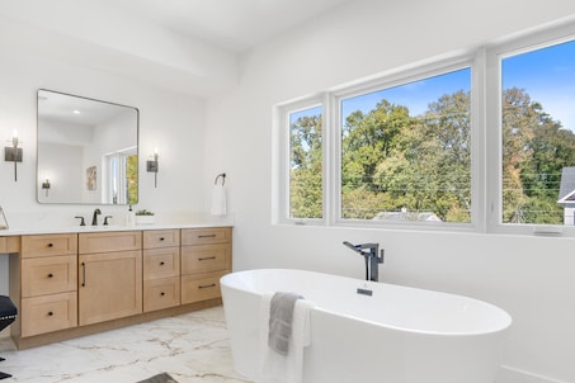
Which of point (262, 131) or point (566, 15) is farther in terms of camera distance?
point (262, 131)

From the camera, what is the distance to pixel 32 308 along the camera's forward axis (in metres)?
2.70

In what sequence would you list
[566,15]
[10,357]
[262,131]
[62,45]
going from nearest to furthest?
1. [566,15]
2. [10,357]
3. [62,45]
4. [262,131]

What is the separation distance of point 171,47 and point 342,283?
103 inches

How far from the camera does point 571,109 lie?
2.26m

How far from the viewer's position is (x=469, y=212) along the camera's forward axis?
2605 millimetres

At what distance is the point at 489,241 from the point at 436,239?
33 centimetres

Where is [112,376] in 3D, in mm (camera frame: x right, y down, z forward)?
(-1130, 1191, 2325)

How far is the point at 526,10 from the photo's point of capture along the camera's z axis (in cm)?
230

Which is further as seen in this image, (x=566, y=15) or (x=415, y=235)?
(x=415, y=235)

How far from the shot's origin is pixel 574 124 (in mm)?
2243

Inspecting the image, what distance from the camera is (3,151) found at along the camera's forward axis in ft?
10.1

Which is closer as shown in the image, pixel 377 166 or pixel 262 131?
pixel 377 166

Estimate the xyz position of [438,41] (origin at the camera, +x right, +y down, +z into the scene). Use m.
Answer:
(1.01, -1.00, 2.65)

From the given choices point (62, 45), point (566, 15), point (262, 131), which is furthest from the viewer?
point (262, 131)

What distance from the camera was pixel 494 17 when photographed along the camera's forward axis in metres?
2.42

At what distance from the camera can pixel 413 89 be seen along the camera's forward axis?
2966 millimetres

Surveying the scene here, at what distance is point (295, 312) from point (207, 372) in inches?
36.1

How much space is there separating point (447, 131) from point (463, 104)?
7.8 inches

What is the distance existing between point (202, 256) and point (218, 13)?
7.47 feet

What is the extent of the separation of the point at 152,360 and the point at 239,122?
8.32 ft

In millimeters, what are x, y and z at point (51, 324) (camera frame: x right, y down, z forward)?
(-1818, 1022, 2784)

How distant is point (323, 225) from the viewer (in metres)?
3.45
